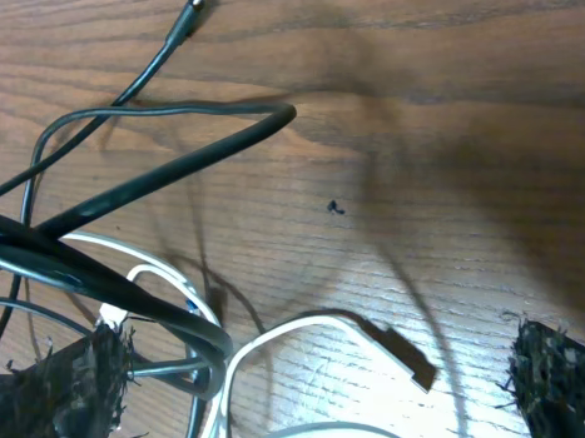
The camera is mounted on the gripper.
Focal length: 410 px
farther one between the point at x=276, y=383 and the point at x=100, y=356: point at x=276, y=383
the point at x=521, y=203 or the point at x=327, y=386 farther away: point at x=327, y=386
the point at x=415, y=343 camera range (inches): 5.4
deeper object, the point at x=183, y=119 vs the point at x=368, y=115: point at x=183, y=119
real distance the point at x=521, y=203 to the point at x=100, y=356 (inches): 4.8
